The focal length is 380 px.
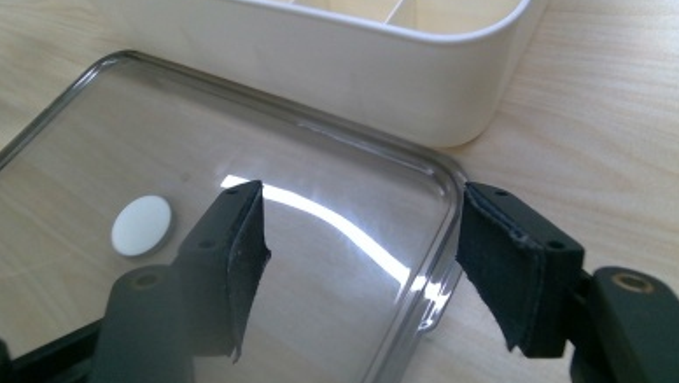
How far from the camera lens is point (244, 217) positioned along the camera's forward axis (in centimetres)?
8.8

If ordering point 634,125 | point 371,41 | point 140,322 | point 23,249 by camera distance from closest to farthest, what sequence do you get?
point 140,322
point 371,41
point 634,125
point 23,249

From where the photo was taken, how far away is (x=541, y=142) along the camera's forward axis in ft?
0.62

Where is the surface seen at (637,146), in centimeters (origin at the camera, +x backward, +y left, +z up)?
(-17.9, -13.8, 2.1)

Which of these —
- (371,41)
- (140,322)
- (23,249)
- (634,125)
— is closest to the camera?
(140,322)

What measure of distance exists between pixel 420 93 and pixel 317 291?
0.10m

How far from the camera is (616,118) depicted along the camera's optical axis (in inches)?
7.39

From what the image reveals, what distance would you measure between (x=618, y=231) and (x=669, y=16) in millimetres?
137

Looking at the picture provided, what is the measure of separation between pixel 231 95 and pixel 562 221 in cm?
19.9

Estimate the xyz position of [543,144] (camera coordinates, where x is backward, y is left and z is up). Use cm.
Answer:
(-18.8, -10.0, 2.3)

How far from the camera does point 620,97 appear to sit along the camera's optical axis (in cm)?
19.3

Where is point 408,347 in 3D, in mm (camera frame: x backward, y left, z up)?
(-155, -28, -63)

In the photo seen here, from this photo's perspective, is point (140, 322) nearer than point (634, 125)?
Yes

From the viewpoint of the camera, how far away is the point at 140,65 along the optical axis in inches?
11.06

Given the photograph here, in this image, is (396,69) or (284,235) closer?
(396,69)

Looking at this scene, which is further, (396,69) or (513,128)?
(513,128)

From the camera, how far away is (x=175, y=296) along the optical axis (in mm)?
66

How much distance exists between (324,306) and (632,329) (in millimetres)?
130

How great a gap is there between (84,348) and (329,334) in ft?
0.37

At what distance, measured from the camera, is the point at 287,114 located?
0.742 ft

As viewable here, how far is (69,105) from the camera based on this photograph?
10.87 inches

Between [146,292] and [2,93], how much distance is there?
357 millimetres

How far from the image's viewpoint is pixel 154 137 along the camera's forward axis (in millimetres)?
240
